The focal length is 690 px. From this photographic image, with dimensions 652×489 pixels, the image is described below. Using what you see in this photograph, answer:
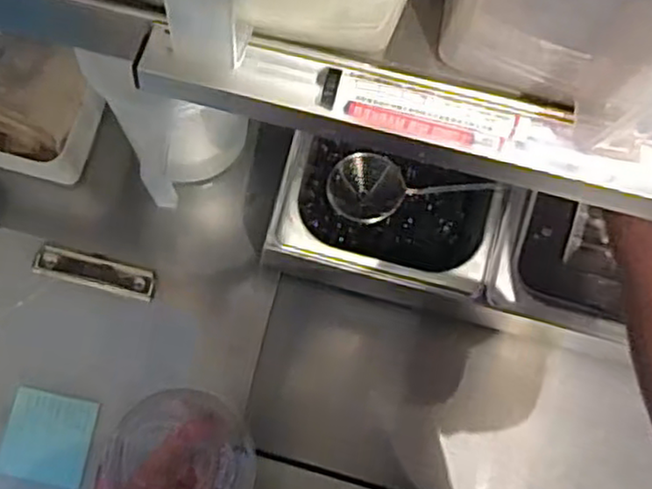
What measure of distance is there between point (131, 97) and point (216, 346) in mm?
258

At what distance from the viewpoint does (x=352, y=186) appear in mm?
607

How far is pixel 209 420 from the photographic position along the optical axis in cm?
55.7

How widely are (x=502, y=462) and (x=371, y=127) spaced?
0.43 metres

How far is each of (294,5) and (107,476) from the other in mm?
384

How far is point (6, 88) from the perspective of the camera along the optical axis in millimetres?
562

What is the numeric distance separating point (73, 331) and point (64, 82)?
0.734 feet

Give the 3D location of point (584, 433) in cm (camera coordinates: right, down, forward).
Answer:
(22.6, 16.9, 67.6)

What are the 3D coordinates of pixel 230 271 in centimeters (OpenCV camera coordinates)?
(-9.3, 2.5, 65.1)

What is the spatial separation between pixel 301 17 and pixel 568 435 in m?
0.51

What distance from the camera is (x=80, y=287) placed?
616mm

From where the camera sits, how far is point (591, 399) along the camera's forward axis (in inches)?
26.81

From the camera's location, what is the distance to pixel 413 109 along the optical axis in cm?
31.9

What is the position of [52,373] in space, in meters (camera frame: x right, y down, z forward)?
(-0.250, 0.117, 0.604)

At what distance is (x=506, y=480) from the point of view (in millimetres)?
658

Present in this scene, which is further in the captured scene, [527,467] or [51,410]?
[527,467]

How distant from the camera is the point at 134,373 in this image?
60.7 centimetres

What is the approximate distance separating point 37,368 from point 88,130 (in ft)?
0.73

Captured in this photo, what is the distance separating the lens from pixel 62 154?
570 mm
